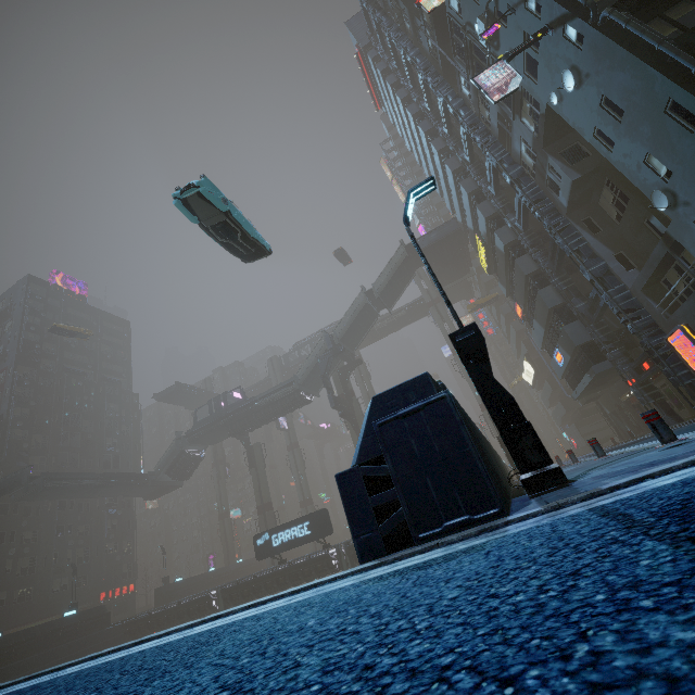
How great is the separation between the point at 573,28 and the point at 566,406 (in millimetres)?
39615

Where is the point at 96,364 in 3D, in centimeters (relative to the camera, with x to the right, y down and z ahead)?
(-4307, 288, 5953)

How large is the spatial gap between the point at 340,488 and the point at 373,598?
9.51ft

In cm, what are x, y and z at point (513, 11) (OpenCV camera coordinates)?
(804, -1632, 1688)

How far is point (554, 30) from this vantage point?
1496cm

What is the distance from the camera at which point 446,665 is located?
0.92 metres

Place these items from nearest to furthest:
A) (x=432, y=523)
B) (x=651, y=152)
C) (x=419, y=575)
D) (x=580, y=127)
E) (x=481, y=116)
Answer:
(x=419, y=575) → (x=432, y=523) → (x=651, y=152) → (x=580, y=127) → (x=481, y=116)

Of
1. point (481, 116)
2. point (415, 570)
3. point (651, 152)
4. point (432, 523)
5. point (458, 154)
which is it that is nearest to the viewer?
point (415, 570)

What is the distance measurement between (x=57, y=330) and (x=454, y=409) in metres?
53.0

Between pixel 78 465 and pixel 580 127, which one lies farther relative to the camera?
pixel 78 465

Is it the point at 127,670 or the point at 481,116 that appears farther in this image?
the point at 481,116

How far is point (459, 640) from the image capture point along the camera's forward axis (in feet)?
3.46

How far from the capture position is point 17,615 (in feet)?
124

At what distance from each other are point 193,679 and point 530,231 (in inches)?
1110

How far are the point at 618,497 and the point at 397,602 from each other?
6.29ft

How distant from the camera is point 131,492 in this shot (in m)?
47.2

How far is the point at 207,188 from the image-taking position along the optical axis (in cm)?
1279

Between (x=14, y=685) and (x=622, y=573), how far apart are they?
26.0 feet

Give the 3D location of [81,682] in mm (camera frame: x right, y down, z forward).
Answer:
(-2252, 2841, 2947)

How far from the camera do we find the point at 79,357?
57531 millimetres

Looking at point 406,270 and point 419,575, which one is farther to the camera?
point 406,270

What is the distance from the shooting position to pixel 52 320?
56.2 metres

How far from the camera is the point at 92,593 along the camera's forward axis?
146 feet
